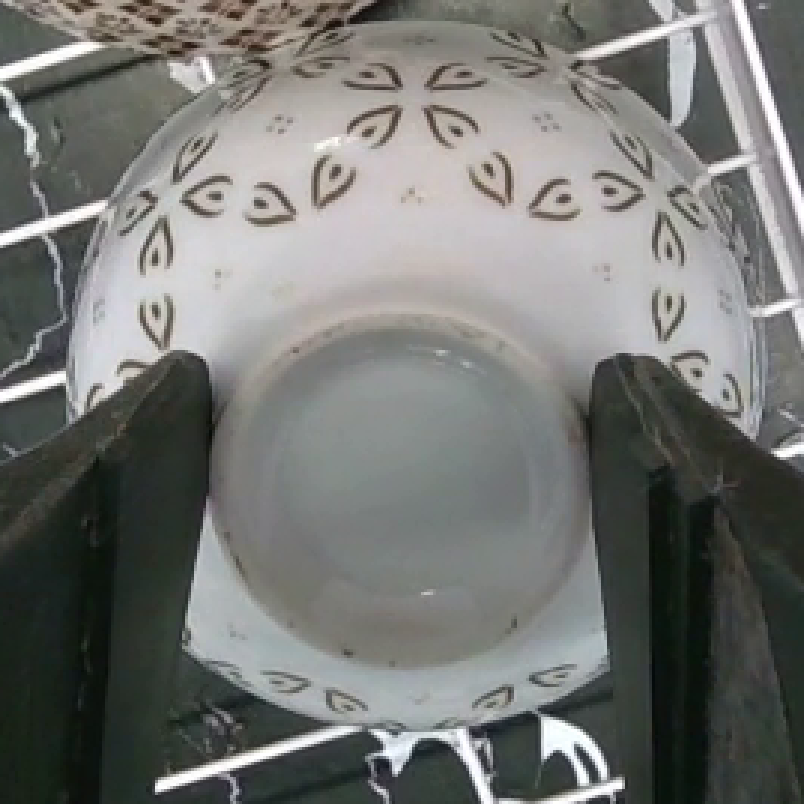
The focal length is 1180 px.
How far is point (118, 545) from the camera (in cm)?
10.4
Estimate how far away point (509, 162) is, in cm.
15.8
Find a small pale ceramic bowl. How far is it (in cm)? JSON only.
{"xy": [404, 225], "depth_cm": 15.2}
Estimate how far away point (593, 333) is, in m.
0.154
